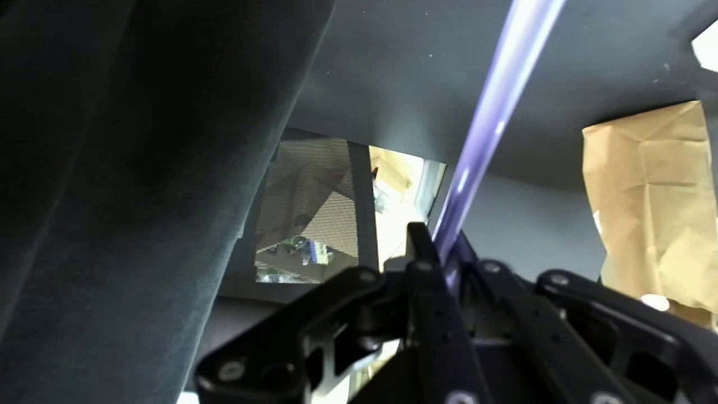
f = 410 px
Input: For this image, determine the depth of point (421, 375). Report lengths in centimeters. Reply in plain English.
Output: 7.6 centimetres or so.
Input: Let me know the depth of point (327, 148). Report lengths in centimeters. Reply in plain English.
Output: 75.1 centimetres, roughly.
Input: Is point (305, 107) or is point (383, 336) the farther one from the camera? Reply in plain English.
Output: point (305, 107)
Input: Tell me the distance from the camera to point (182, 58). Report lengths in centimeters. Reply in plain English.
Output: Roughly 14.5 centimetres.
